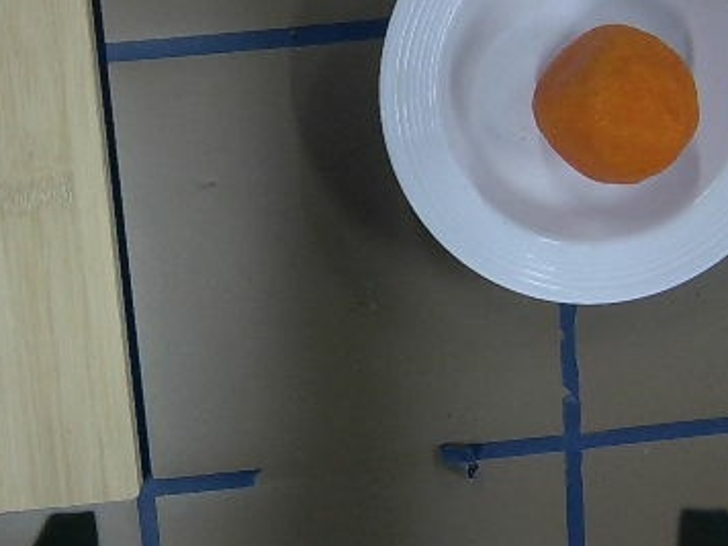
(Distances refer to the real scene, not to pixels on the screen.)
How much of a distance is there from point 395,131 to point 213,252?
118 mm

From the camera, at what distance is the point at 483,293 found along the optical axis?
1.727 feet

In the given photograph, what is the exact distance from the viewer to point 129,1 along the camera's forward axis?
464 mm

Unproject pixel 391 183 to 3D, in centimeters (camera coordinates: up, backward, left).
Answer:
(4.8, -50.5, -1.5)

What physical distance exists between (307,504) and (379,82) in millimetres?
240

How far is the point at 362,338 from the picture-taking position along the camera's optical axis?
52.3 cm

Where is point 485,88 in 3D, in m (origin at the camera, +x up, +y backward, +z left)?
(0.096, -0.491, -0.063)

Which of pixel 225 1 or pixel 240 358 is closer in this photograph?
pixel 225 1

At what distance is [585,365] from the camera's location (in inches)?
21.39

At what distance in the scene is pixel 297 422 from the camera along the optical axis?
529 mm

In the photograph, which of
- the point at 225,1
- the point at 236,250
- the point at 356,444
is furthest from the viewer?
the point at 356,444

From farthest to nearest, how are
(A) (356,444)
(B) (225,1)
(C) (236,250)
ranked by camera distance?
1. (A) (356,444)
2. (C) (236,250)
3. (B) (225,1)

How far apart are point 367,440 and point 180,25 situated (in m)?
0.247

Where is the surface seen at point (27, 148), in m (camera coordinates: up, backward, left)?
(0.062, -0.464, 0.169)

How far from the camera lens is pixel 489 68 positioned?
0.488m

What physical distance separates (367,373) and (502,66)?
180 millimetres

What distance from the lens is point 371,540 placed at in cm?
55.1

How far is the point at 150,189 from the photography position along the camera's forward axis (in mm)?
488

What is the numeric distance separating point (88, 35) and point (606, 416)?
1.147 feet

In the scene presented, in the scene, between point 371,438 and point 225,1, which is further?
point 371,438

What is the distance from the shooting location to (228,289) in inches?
19.94

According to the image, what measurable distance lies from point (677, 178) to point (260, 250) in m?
0.223

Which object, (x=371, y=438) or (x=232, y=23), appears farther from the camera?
(x=371, y=438)
